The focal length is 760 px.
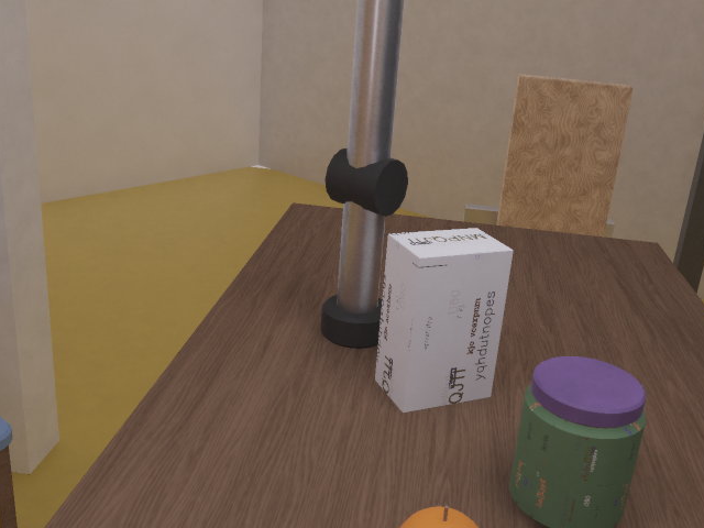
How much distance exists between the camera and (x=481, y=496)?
0.58 m

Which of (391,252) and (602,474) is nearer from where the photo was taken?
(602,474)

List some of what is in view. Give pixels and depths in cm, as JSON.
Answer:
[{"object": "box", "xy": [441, 317], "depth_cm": 66.2}, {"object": "jar", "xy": [578, 443], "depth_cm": 51.3}]

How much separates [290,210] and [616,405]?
0.80 meters

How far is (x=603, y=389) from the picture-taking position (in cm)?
53.1

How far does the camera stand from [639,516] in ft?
1.86

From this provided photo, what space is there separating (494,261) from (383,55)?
218 millimetres

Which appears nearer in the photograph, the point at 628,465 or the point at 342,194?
the point at 628,465

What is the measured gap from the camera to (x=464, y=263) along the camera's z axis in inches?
25.63

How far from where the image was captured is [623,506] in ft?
1.79

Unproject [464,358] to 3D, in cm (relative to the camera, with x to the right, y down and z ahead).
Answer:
(10.3, 8.6, 69.0)

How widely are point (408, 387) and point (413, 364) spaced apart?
0.076 feet

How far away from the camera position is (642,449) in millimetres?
653

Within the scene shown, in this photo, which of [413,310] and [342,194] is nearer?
[413,310]

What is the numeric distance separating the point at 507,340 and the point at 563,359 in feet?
0.88

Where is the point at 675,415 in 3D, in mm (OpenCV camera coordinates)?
(311, 145, 711)

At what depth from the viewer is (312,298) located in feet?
2.99

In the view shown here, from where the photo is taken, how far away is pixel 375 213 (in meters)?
0.76
